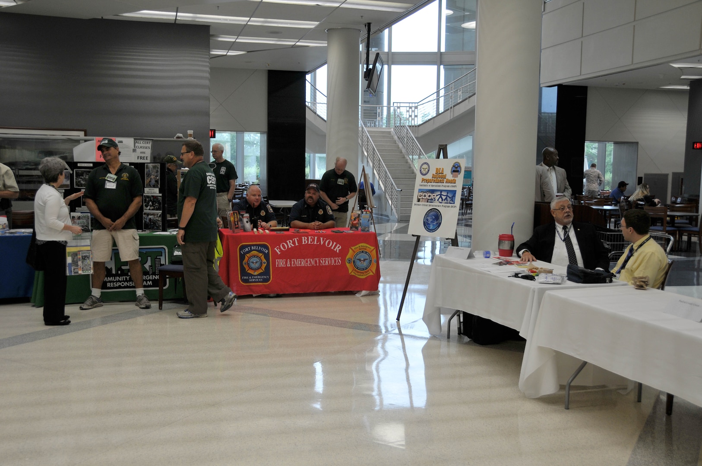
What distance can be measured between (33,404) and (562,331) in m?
3.23

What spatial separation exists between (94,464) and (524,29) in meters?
4.82

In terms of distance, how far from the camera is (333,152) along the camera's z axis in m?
11.0

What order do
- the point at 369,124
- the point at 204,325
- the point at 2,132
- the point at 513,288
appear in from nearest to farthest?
the point at 513,288, the point at 204,325, the point at 2,132, the point at 369,124

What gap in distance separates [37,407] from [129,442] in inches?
33.5

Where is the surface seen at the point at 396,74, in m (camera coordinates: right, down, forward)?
(1.88, -6.54, 23.41)

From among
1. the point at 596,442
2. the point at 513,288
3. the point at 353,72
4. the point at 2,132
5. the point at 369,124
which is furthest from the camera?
the point at 369,124

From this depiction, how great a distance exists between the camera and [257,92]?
1593cm

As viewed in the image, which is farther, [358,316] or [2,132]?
[2,132]

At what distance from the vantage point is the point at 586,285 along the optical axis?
12.0 ft

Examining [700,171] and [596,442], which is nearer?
[596,442]

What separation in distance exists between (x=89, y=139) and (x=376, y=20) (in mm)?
5810

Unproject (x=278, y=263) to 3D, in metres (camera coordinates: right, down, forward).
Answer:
(-0.83, 0.35, 6.48)

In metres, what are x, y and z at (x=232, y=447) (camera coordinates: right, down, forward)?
(-0.62, 1.11, 2.93)

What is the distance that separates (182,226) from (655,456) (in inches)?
167

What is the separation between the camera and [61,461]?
2764mm

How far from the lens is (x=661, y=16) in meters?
11.2

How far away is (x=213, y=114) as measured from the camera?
1584 centimetres

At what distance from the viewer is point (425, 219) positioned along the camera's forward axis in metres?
5.38

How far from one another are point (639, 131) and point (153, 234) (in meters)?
15.7

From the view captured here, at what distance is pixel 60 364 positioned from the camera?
4.18 meters

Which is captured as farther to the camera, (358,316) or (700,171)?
(700,171)

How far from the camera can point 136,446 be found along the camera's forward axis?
2.93m
